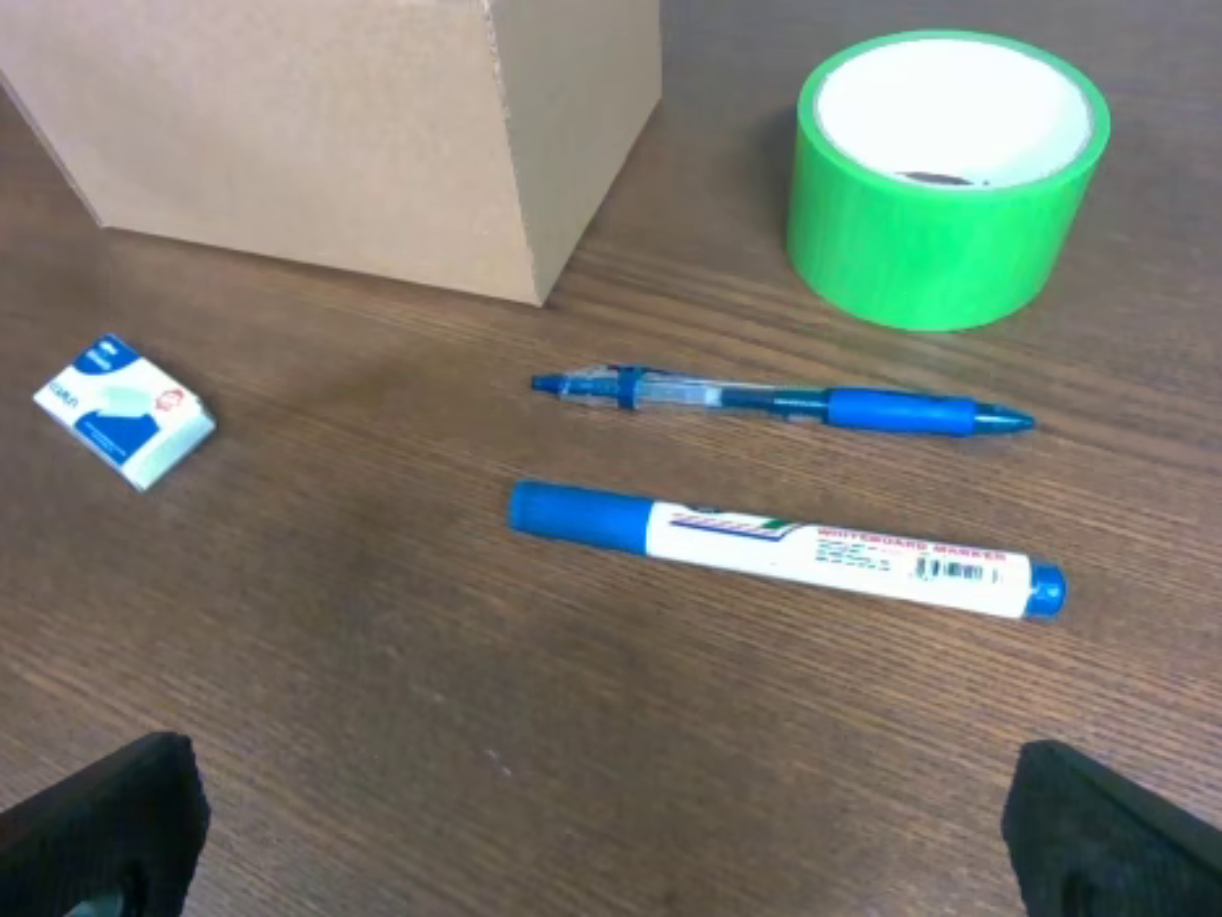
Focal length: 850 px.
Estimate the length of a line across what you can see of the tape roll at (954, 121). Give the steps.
True size ≈ 7.9 cm
Edges: (796, 168), (1082, 193)
Apparent size = √((1082 - 796)² + (193 - 168)²) = 287 px
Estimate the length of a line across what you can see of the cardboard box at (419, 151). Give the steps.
True size ≈ 21.1 cm
Edges: (50, 151), (626, 151)
Apparent size = 626 - 50 = 576 px
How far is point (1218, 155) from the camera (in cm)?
30.6
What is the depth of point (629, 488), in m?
0.24
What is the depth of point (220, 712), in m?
0.21
